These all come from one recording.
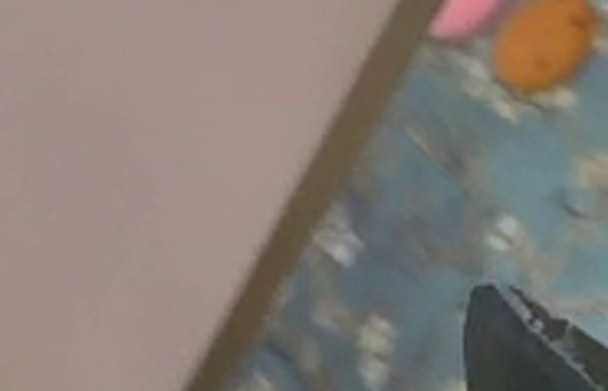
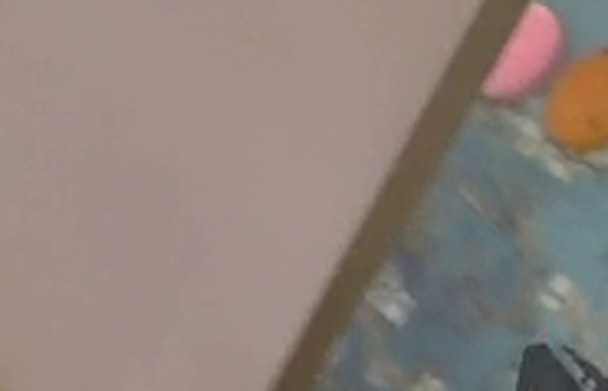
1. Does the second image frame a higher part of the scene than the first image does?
yes
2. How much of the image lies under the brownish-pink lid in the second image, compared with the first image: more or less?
less
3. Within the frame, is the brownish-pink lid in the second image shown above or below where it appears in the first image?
below
